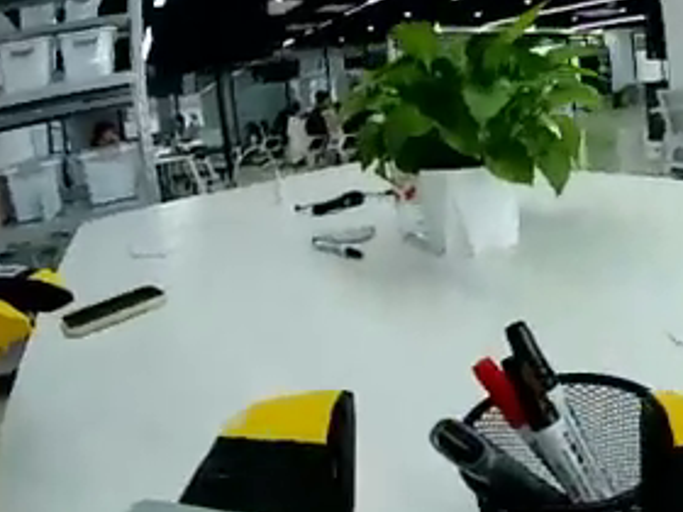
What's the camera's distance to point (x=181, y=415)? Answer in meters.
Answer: 0.431 meters.
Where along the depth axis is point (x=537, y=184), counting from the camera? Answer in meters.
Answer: 1.094 meters.
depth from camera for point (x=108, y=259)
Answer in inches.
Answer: 40.1 inches.
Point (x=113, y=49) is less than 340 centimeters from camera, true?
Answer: Yes.
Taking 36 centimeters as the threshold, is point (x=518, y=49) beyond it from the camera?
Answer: Yes.
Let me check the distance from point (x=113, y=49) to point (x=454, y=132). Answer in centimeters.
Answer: 219.5 centimeters.
